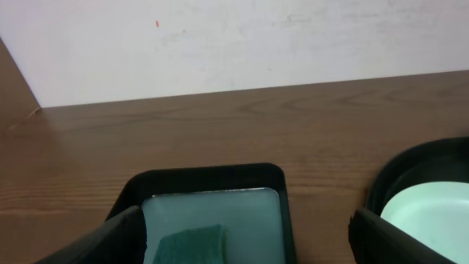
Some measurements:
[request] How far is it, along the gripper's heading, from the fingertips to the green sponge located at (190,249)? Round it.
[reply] 0.10 metres
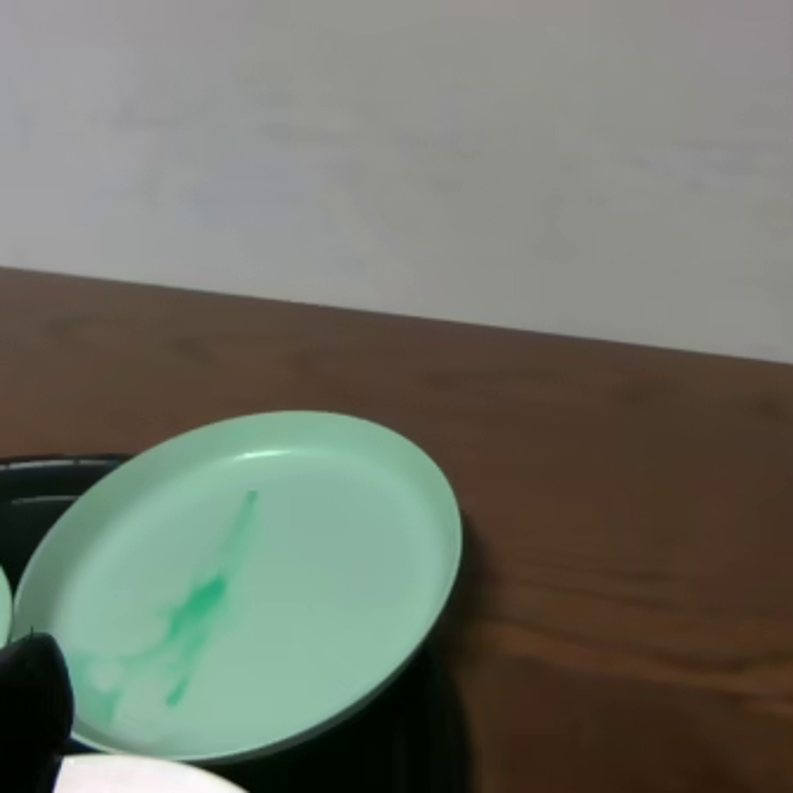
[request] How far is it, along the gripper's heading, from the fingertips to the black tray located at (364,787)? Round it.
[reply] 0.12 metres
